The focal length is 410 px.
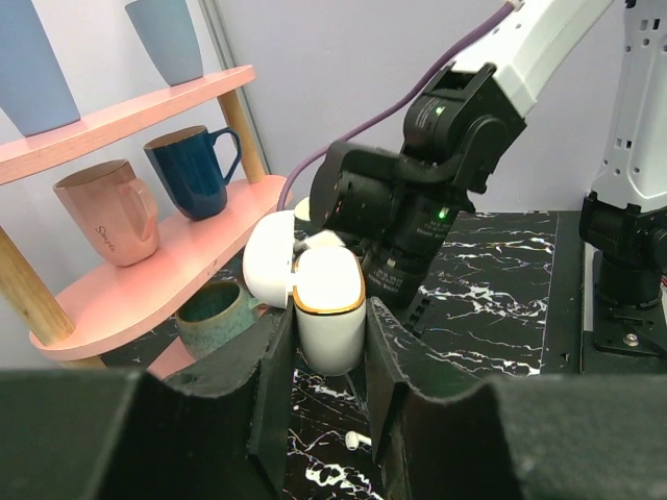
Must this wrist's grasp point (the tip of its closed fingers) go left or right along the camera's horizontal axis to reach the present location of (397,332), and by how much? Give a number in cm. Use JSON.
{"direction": "right", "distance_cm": 1.8}

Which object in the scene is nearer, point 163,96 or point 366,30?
point 163,96

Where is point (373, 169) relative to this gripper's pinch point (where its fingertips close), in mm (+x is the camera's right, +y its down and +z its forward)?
(30, -81, 149)

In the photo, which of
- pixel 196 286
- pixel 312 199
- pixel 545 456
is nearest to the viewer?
pixel 545 456

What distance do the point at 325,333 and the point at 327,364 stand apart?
0.011 m

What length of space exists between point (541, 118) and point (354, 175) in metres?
0.594

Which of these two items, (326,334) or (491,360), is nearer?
(326,334)

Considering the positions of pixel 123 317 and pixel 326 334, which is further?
pixel 123 317

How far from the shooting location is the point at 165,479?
1.54 inches

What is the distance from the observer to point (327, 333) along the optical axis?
119 millimetres

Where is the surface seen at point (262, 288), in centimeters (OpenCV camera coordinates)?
(-2.2, 1.0, 12.5)

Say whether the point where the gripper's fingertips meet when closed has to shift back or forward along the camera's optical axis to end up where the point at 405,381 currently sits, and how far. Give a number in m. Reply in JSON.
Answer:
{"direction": "back", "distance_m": 0.076}

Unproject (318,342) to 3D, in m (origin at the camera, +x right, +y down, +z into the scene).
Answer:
(-0.005, 0.026, 0.121)

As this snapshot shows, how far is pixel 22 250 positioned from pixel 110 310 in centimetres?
33.5

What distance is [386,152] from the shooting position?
1.008 feet

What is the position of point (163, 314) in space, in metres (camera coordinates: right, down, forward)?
(-0.167, 0.059, 0.394)

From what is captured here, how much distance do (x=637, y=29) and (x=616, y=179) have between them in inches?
5.43

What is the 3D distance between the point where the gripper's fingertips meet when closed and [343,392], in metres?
0.381

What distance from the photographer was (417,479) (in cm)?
6.3

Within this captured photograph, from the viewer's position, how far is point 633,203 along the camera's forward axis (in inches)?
16.09

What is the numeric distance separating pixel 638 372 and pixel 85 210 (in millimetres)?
613

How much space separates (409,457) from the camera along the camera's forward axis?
2.33 inches

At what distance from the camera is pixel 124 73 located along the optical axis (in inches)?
28.82

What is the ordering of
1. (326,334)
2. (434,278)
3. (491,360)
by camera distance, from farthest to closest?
(434,278) → (491,360) → (326,334)

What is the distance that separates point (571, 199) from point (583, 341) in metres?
0.406

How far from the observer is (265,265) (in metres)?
0.124

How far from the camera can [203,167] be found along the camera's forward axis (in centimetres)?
52.5
